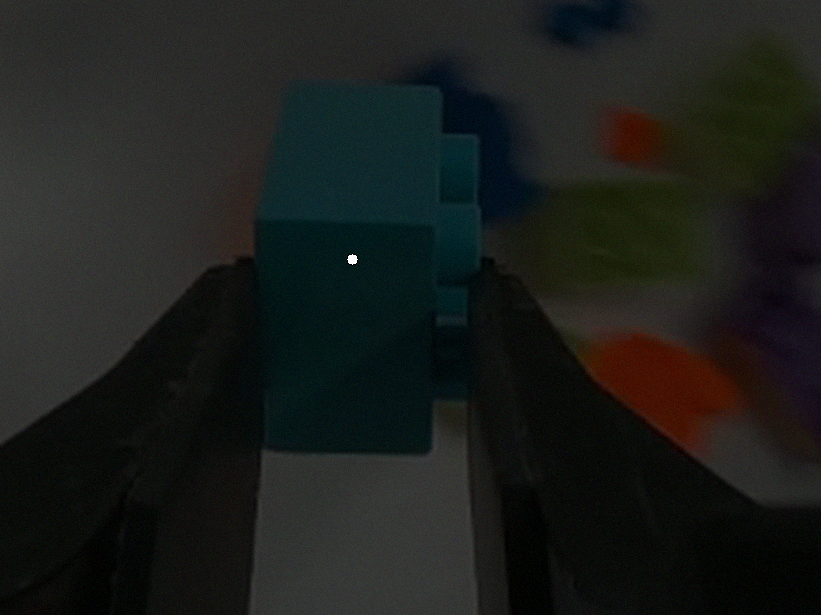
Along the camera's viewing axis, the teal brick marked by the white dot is 139 mm out.
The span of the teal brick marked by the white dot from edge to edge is 24 mm.
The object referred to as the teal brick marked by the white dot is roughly 43 mm long.
